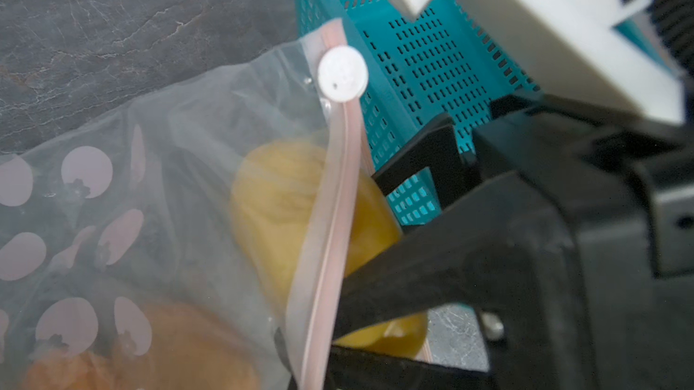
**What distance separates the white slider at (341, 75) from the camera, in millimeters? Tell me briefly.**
Looking through the camera, the white slider at (341, 75) is about 97 millimeters away.

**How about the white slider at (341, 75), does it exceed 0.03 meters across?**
no

